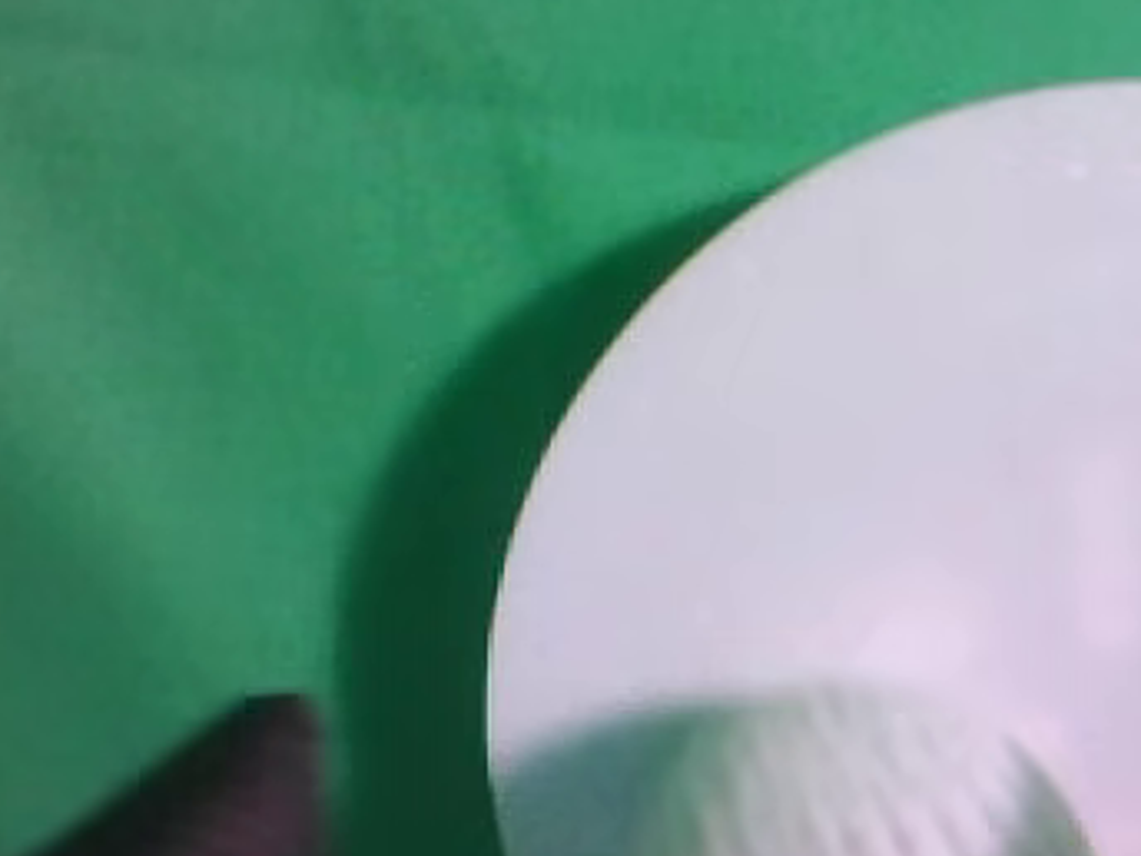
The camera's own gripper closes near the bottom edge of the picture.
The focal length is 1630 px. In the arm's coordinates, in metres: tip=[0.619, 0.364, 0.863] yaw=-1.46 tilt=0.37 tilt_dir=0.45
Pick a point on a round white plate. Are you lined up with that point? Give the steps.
Round white plate: at (1112, 416)
Spot straight below the gripper: (860, 694)
Gap right in the image ≈ 0.025 m
Gap up in the image ≈ 0.028 m
Image right, in the arm's axes = (cos(yaw), sin(yaw)) = (cos(-1.46), sin(-1.46)) = (0.111, -0.994)
Image up, in the arm's axes = (-sin(yaw), cos(yaw)) = (0.994, 0.111)
Move = gap right * image right + gap up * image up = 0.025 * (0.111, -0.994) + 0.028 * (0.994, 0.111) = (0.031, -0.022) m
New position = tip + move = (0.619, 0.364) + (0.031, -0.022) = (0.650, 0.342) m
Length of the move = sqrt(0.031^2 + (-0.022)^2) = 0.038 m
Lined up (within 0.02 m)? 0.038 >= 0.02, so no
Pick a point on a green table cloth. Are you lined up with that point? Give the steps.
Green table cloth: at (250, 48)
Spot straight below the gripper: (860, 694)
Gap right in the image ≈ -0.069 m
Gap up in the image ≈ 0.068 m
Image right, in the arm's axes = (cos(yaw), sin(yaw)) = (cos(-1.46), sin(-1.46)) = (0.111, -0.994)
Image up, in the arm's axes = (-sin(yaw), cos(yaw)) = (0.994, 0.111)
Move = gap right * image right + gap up * image up = -0.069 * (0.111, -0.994) + 0.068 * (0.994, 0.111) = (0.060, 0.076) m
New position = tip + move = (0.619, 0.364) + (0.060, 0.076) = (0.679, 0.440) m
Length of the move = sqrt(0.060^2 + 0.076^2) = 0.097 m
Lined up (within 0.02 m)? 0.097 >= 0.02, so no
